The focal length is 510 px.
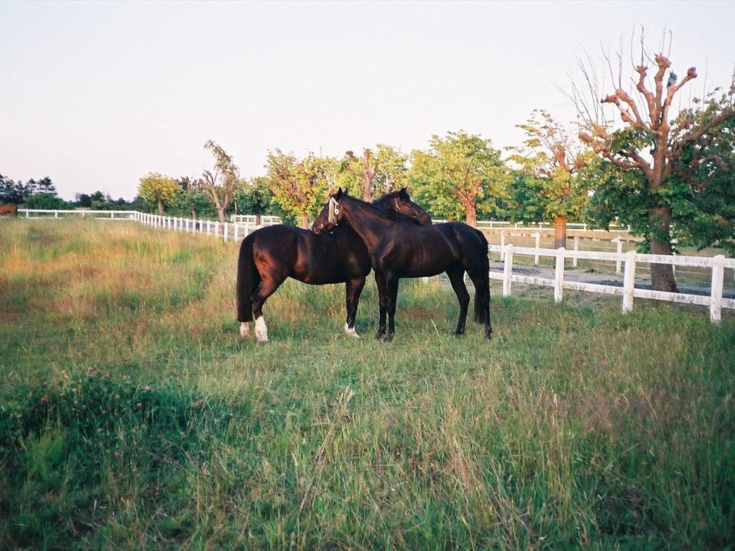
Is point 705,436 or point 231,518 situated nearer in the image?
point 231,518

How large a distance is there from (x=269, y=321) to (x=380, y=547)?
612 cm

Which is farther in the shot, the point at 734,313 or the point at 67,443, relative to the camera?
the point at 734,313

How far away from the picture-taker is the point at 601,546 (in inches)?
96.9

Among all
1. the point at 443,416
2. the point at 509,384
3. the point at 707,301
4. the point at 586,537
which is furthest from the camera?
the point at 707,301

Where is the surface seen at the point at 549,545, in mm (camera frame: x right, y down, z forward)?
(896, 1330, 2534)

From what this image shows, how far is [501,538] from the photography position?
255 cm

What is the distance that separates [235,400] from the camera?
14.8ft

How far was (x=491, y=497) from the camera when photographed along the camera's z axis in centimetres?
292

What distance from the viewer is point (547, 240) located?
40.1 meters

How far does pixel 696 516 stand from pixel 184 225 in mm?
28582

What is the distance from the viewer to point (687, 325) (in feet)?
24.0

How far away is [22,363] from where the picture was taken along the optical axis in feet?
16.9

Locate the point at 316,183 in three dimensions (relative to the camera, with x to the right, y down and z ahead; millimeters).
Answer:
(-3292, -5879, 32846)

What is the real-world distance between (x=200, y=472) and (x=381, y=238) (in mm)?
5027

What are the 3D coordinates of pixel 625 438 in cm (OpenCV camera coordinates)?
(170, 107, 339)

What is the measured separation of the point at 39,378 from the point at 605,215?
12402 mm

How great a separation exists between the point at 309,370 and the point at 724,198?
39.2 feet

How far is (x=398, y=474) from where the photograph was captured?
10.3 ft

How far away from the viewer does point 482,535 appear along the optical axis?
2619 millimetres

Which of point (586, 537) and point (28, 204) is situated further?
point (28, 204)

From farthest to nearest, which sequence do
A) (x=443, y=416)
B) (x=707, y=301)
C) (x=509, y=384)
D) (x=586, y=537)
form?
(x=707, y=301) → (x=509, y=384) → (x=443, y=416) → (x=586, y=537)

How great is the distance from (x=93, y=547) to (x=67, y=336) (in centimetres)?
475
